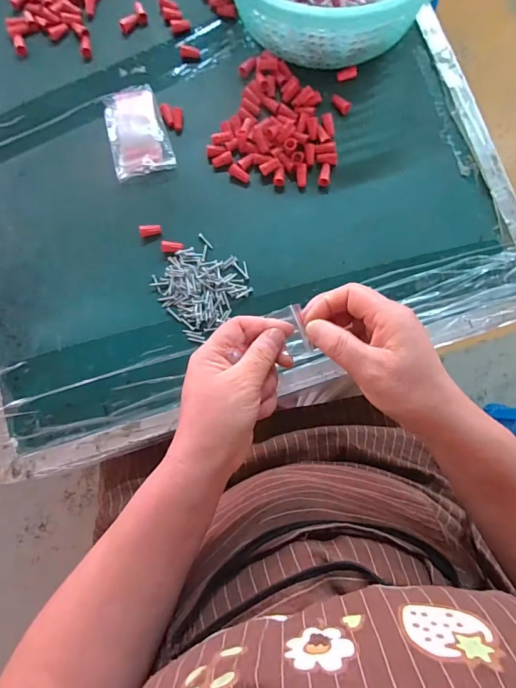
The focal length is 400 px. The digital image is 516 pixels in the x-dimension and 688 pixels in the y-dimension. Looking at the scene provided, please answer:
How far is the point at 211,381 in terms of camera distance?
287mm

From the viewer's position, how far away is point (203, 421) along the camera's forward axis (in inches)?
10.90

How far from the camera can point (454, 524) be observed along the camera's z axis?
1.242 ft

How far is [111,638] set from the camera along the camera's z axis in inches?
9.96

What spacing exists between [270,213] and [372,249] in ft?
0.384

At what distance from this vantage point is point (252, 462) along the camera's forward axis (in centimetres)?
41.3

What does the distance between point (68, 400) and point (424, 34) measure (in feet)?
1.877

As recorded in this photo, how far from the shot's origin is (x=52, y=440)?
1.368 ft

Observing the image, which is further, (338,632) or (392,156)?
(392,156)

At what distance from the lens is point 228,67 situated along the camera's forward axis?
47.4 cm

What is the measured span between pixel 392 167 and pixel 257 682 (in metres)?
0.464

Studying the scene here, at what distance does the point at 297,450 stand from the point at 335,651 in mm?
237

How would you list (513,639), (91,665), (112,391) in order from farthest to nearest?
(112,391), (91,665), (513,639)

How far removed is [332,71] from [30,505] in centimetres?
127.3

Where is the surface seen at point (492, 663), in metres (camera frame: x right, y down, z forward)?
(0.100, 0.136, 0.172)

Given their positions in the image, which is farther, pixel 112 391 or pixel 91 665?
pixel 112 391

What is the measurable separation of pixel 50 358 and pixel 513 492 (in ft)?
1.402

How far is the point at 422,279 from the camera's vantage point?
0.426m

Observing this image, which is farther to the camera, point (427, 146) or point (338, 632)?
point (427, 146)

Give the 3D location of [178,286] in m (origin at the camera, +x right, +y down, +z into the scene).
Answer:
(-0.085, -0.062, 0.427)

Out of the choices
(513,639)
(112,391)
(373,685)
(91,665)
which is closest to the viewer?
(373,685)

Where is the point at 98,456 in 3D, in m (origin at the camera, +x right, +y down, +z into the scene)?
(-0.165, 0.117, 0.417)

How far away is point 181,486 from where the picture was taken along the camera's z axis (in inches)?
10.66
